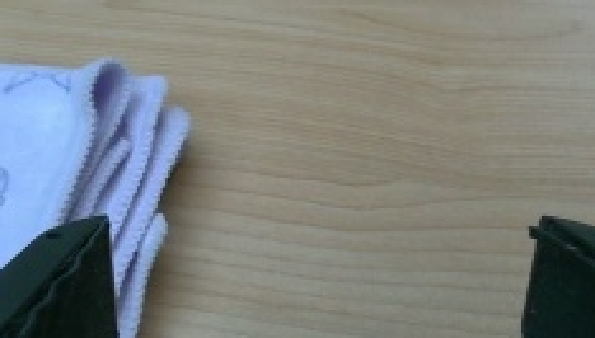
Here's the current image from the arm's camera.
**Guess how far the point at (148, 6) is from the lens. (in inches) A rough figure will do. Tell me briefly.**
Along the camera's viewing axis, the point at (148, 6) is 11in out.

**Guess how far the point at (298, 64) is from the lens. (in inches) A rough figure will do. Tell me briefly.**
Along the camera's viewing axis, the point at (298, 64) is 9in out.

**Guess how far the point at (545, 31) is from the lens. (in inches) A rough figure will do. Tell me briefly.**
Along the camera's viewing axis, the point at (545, 31) is 9in out.

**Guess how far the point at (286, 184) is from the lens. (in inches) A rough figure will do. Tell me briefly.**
Along the camera's viewing axis, the point at (286, 184) is 7in out.

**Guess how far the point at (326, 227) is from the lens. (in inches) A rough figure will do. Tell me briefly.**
Along the camera's viewing axis, the point at (326, 227) is 7in out.

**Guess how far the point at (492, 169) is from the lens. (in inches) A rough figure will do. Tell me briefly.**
Along the camera's viewing axis, the point at (492, 169) is 7in out.

